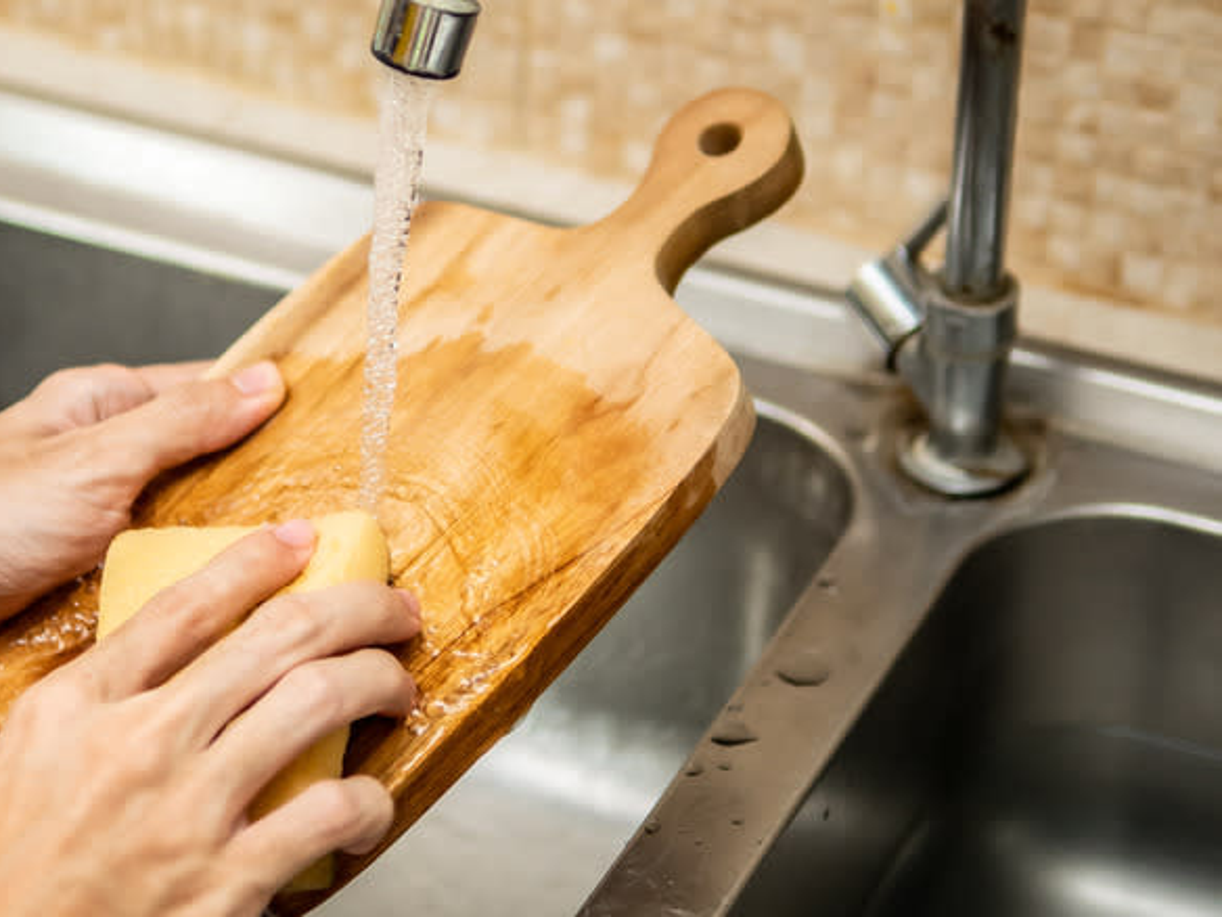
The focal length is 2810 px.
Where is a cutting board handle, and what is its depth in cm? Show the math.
Location: (708, 181)
Endpoints: (628, 254), (783, 107)
Span in the image = √((783 − 628)² + (254 − 107)²) = 214 px
Actual span ≈ 7.2 cm
Distance from the camera = focal length × actual span ÷ span in the image = 2810 × 7.2 ÷ 214 = 94.5 cm
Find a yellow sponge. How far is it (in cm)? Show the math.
Location: (193, 553)
Endpoints: (193, 528), (331, 880)
Span in the image = √((331 − 193)² + (880 − 528)²) = 378 px
Actual span ≈ 11.7 cm
Distance from the camera = focal length × actual span ÷ span in the image = 2810 × 11.7 ÷ 378 = 87.0 cm
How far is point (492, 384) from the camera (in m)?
0.925
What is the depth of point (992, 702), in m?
1.014
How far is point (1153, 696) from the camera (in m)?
1.008
